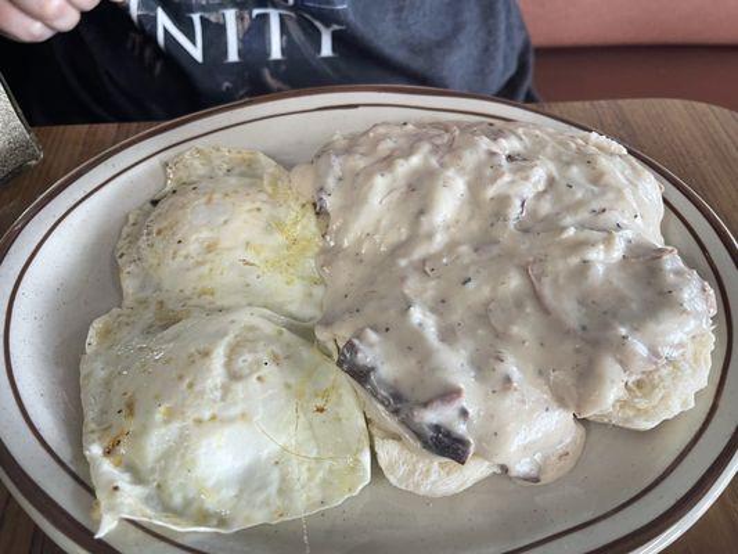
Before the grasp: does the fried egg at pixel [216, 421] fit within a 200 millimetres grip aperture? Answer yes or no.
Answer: Yes.
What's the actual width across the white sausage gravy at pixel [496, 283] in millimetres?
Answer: 139
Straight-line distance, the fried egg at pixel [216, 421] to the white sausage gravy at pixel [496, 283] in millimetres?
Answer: 103
